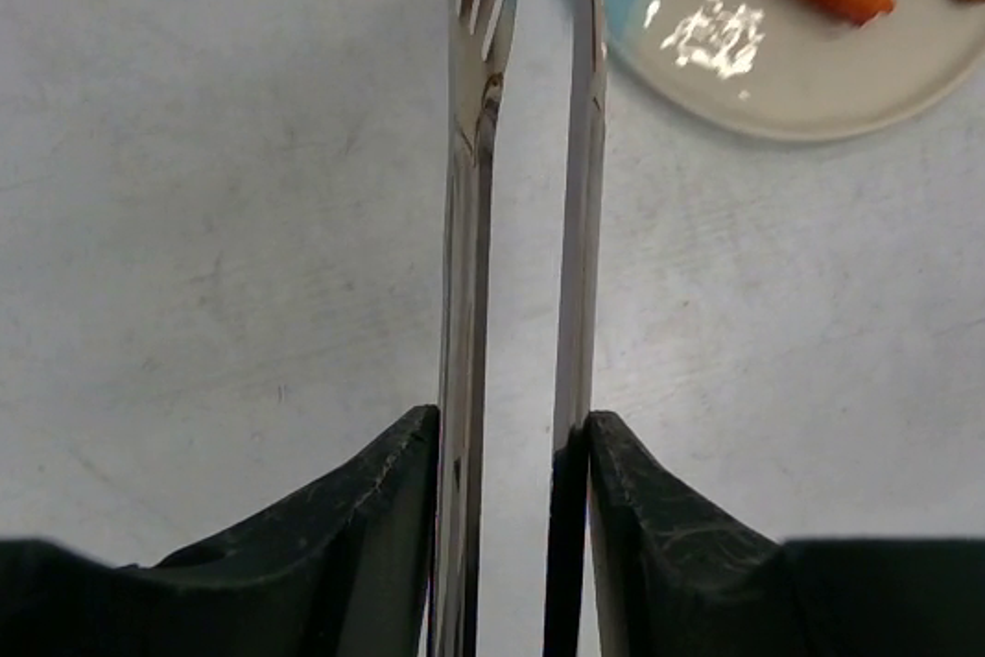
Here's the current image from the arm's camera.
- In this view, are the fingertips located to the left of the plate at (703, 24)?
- Yes
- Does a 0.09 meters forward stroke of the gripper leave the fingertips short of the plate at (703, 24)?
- Yes
